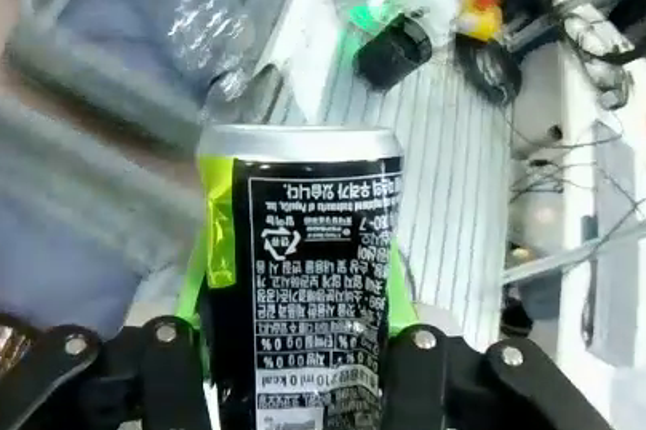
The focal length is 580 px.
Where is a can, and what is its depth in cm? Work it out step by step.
Position in the image: (303, 200)
Opposite edges: (205, 294), (387, 294)
Span in the image = 387 - 205 = 182 px
True span ≈ 4.0 cm
Distance = focal length × true span / span in the image = 580 × 4.0 / 182 = 12.7 cm
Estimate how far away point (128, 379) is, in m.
0.105
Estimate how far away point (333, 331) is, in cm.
12.2
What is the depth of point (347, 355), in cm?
12.2
